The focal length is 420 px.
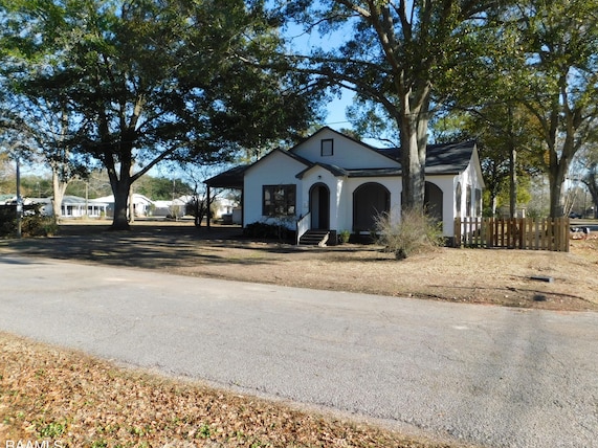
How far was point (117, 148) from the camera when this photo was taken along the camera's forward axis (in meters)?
26.0

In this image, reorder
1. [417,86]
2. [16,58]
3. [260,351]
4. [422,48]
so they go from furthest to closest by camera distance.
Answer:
1. [16,58]
2. [417,86]
3. [422,48]
4. [260,351]

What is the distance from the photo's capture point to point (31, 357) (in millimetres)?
4655

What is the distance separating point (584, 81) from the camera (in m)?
20.8

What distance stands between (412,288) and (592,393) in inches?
207

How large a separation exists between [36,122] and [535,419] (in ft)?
102

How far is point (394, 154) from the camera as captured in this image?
23.0 m

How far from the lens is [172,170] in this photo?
1249 inches

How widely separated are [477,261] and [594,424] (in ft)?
34.8

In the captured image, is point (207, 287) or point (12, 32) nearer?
point (207, 287)

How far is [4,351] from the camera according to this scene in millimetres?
4824

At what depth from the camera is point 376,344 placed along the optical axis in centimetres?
532

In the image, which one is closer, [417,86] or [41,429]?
[41,429]

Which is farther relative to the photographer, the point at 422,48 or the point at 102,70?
the point at 102,70

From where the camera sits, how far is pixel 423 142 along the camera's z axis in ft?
55.4

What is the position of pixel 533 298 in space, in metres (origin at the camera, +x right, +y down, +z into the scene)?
(4.51, 1.44, 8.20)

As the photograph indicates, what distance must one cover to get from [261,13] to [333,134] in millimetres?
9678

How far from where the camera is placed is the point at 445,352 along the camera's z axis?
506 cm

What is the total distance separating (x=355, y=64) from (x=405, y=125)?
127 inches

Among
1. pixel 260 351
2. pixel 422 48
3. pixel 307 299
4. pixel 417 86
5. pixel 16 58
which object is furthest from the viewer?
pixel 16 58

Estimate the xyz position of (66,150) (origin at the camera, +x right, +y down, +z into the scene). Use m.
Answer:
(-14.80, -4.70, 26.59)

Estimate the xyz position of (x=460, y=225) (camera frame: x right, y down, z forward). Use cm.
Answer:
(699, 6, 1840)

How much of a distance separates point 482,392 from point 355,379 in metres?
1.17
